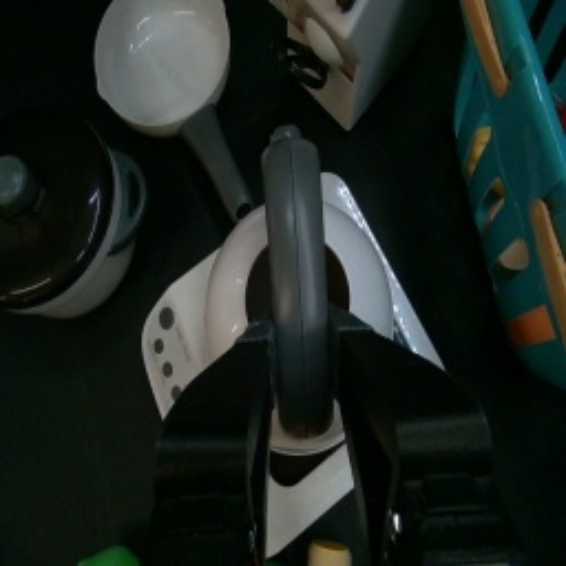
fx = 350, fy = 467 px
sensor-to-spot at (430, 65) distance = 32.6 centimetres.
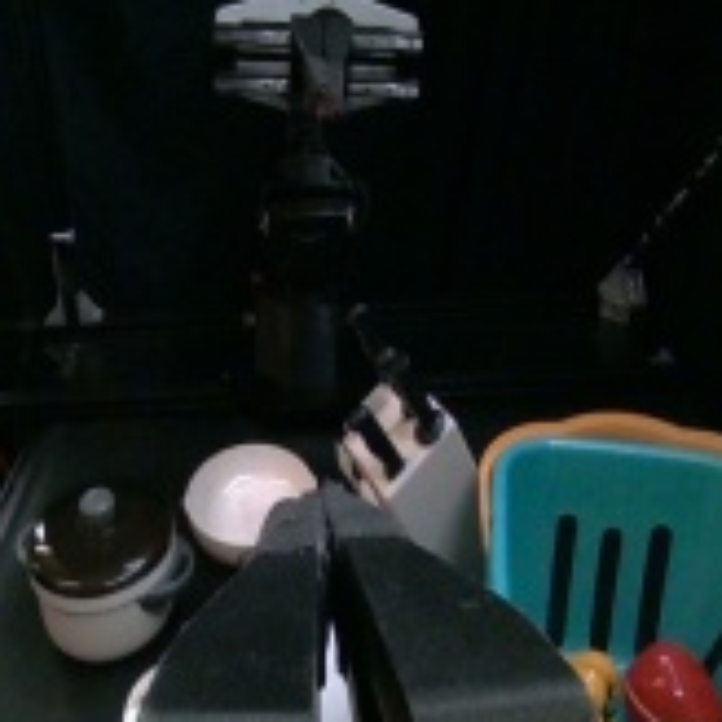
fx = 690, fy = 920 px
sensor-to-spot at (11, 332) distance = 87.7 centimetres.
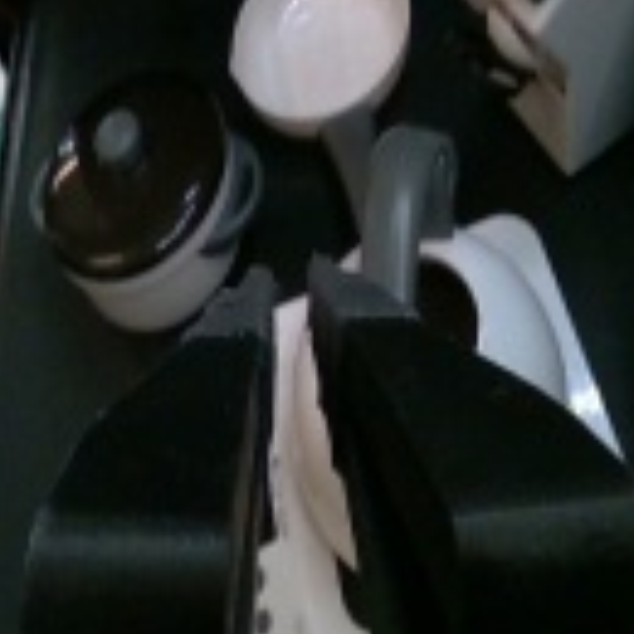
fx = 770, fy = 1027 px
sensor-to-spot at (553, 597) distance = 7.6 centimetres.
